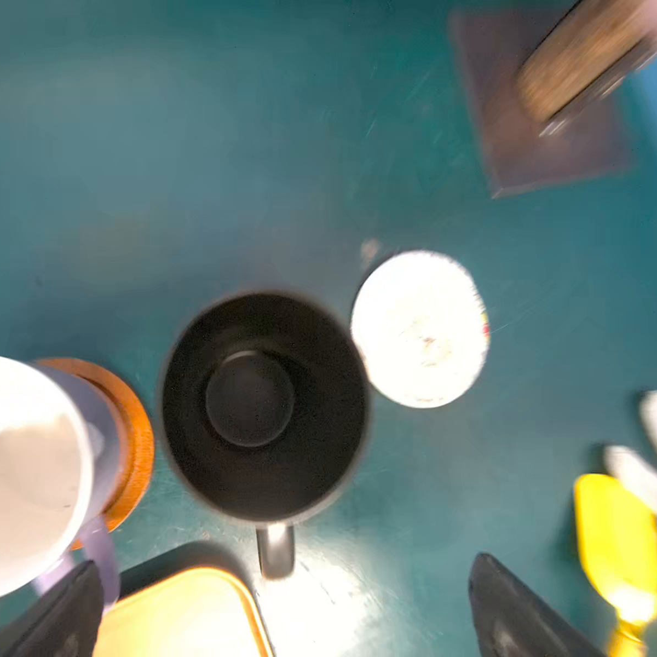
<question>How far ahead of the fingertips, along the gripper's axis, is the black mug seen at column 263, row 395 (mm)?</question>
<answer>141 mm</answer>
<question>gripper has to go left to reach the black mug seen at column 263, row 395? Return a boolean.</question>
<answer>true</answer>
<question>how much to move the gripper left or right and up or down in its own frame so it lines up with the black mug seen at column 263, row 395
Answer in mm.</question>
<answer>left 15 mm; down 53 mm</answer>
